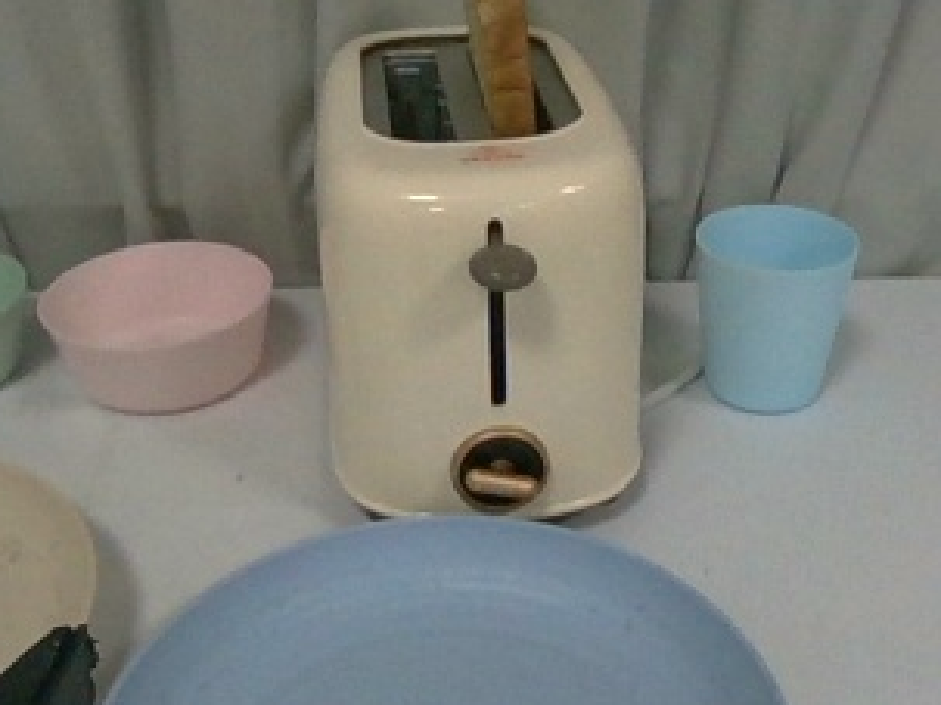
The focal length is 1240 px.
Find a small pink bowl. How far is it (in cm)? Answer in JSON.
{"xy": [187, 302], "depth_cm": 67.3}
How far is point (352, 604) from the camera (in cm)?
47.5
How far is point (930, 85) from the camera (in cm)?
63.9
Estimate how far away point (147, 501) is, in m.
0.55
